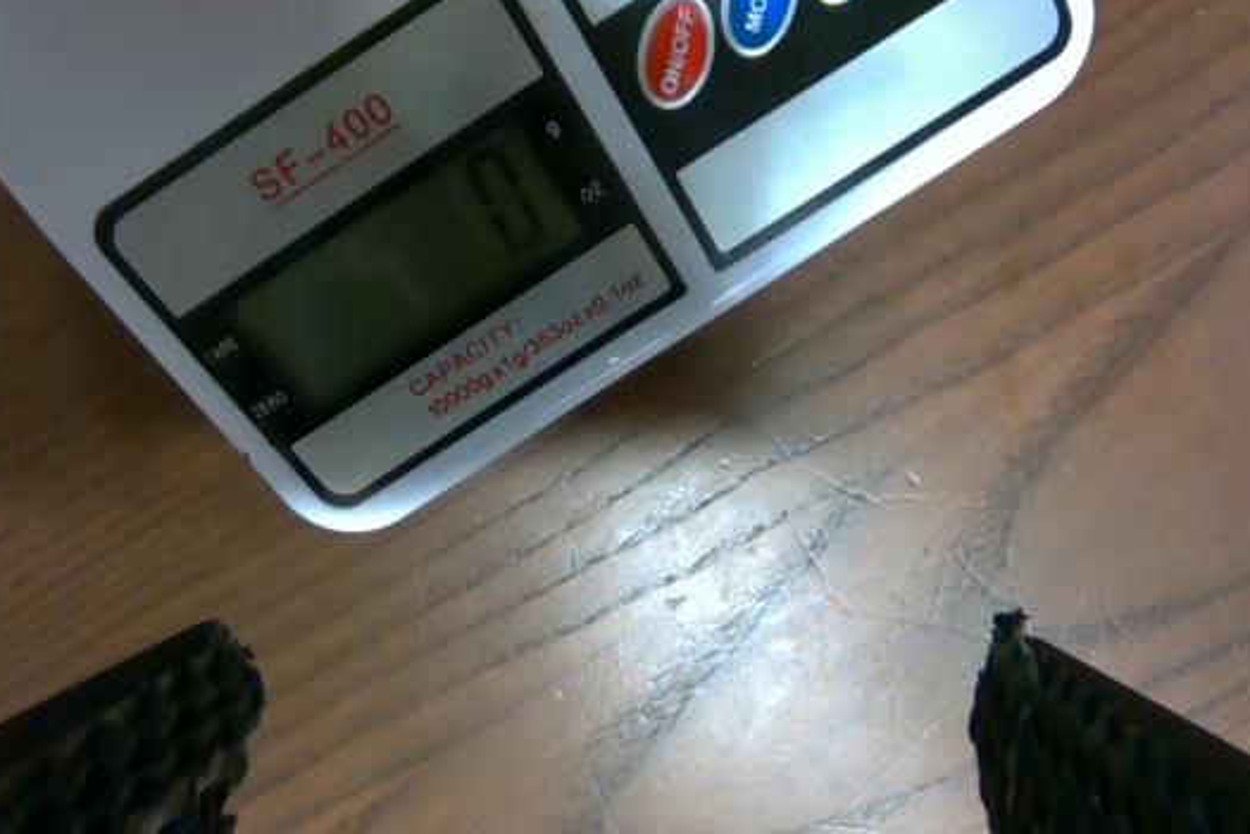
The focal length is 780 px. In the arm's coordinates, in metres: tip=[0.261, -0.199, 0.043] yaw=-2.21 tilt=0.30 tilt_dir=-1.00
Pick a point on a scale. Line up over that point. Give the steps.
Scale: pixel (410, 191)
Going straight down, the gripper lands at: (587, 530)
Error right in the image ~ -0.028 m
Error up in the image ~ 0.061 m
Image right, in the arm's axes = (cos(yaw), sin(yaw)) = (cos(-2.21), sin(-2.21)) = (-0.597, -0.803)
Image up, in the arm's axes = (-sin(yaw), cos(yaw)) = (0.803, -0.597)
Move = error right * image right + error up * image up = -0.028 * (-0.597, -0.803) + 0.061 * (0.803, -0.597) = (0.066, -0.014) m
Target = tip + move = (0.261, -0.199) + (0.066, -0.014) = (0.327, -0.213) m
Length of the move = sqrt(0.066**2 + (-0.014)**2) = 0.067 m
Lined up before moving (within 0.02 m)? 0.067 >= 0.02, so no
